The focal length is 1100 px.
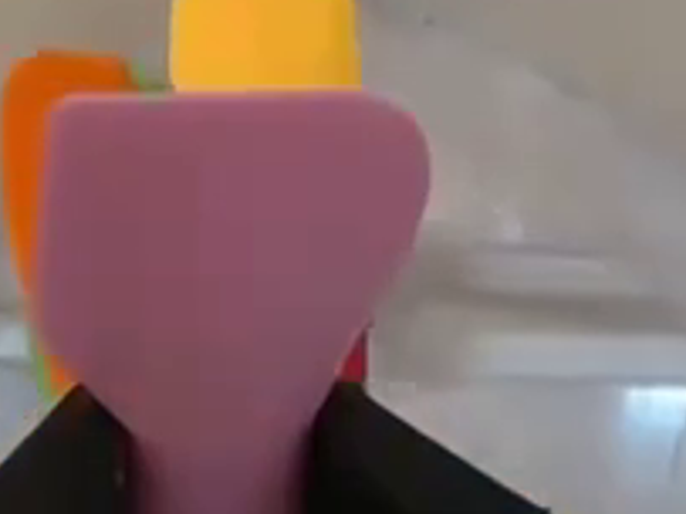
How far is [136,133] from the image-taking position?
0.087 metres

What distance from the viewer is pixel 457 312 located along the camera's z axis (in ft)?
0.700

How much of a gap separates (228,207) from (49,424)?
0.93 inches

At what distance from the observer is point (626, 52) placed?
0.227 metres

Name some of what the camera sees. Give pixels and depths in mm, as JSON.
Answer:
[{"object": "pink spatula", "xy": [234, 251], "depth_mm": 91}, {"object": "blade", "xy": [214, 512], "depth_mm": 94}]

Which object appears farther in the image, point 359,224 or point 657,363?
point 657,363

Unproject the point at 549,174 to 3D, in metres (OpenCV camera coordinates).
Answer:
(0.037, -0.016, 0.221)

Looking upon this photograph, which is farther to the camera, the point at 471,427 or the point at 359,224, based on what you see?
the point at 471,427

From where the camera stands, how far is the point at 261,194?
91mm

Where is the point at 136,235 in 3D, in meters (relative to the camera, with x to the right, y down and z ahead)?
(-0.017, -0.002, 0.089)

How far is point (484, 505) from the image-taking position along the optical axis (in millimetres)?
80

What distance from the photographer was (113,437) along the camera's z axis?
0.089 metres

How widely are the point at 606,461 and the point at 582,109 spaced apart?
0.216 feet

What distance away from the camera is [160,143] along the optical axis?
8.8 centimetres

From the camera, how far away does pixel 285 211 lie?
91 millimetres
